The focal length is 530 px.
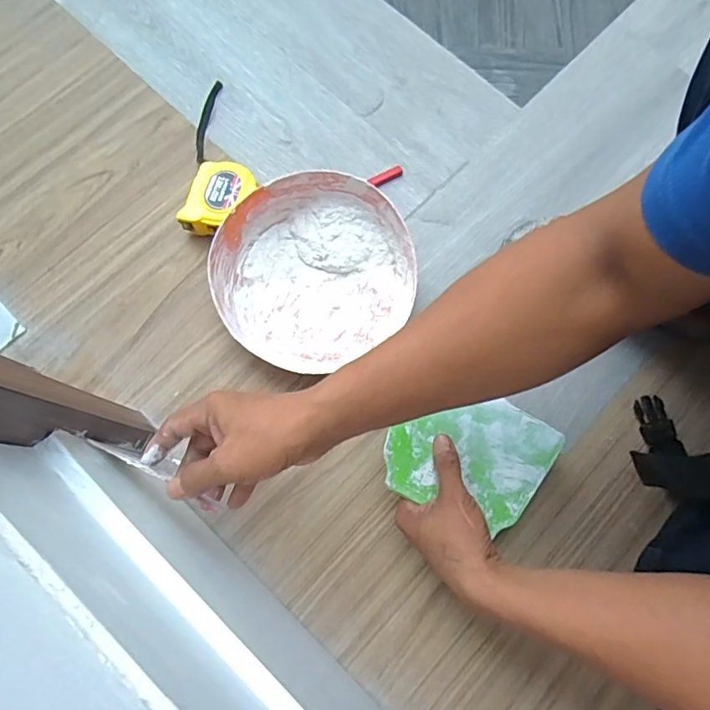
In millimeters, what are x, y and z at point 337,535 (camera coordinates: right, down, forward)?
(-18, 180, 526)

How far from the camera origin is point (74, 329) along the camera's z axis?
0.567 metres

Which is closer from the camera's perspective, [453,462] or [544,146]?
[453,462]

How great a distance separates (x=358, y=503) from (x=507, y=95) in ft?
1.715

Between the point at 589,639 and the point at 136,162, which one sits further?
the point at 136,162

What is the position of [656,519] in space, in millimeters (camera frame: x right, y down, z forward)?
(307, 168, 537)

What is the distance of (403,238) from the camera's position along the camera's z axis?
0.550 metres

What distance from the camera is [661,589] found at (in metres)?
0.373

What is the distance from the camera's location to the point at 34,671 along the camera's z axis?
0.646 feet

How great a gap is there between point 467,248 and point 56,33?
1.891 feet

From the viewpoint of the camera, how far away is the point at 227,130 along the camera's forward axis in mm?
632

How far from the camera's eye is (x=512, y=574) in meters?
0.421

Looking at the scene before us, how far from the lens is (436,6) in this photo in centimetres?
68.4

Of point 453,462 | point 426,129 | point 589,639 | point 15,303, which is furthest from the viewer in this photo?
point 426,129

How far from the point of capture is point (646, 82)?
0.669 m

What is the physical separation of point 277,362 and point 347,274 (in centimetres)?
12.6

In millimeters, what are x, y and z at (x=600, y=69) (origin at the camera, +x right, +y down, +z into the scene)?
(309, -360, 665)

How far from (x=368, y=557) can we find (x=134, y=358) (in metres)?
0.320

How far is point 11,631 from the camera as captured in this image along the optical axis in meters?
0.204

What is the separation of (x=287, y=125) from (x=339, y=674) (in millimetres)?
594

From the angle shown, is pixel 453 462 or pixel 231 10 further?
pixel 231 10

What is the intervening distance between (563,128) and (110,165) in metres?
0.546

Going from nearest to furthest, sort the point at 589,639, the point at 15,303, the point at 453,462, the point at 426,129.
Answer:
the point at 589,639, the point at 453,462, the point at 15,303, the point at 426,129
